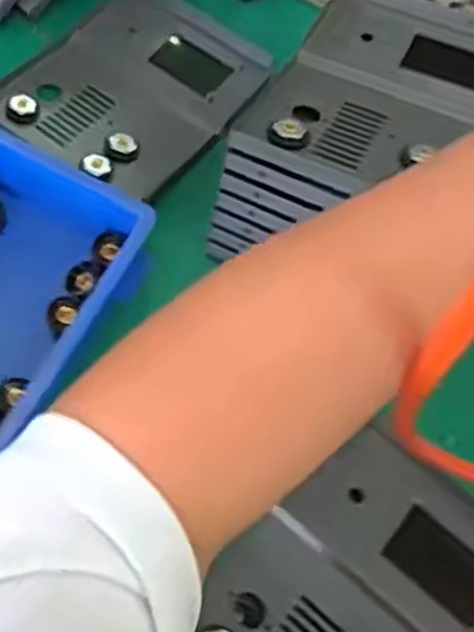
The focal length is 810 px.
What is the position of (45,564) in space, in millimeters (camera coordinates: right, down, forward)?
(-53, 67, 221)

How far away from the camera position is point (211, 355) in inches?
9.43

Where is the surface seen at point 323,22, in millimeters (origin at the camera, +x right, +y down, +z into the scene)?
(71, -248, 688)

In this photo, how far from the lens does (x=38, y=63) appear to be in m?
0.73

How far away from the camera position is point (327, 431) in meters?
0.26

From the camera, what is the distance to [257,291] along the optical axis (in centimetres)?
24.1

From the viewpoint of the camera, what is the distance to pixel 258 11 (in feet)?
2.61

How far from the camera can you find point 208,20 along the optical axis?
78.9 cm

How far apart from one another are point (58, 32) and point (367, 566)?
0.54 m

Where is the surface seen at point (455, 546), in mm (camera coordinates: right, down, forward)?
(146, 157, 600)

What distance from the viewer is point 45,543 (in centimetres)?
22.3

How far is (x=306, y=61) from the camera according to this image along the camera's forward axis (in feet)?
2.16

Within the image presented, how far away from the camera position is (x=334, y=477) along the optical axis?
1.977 feet
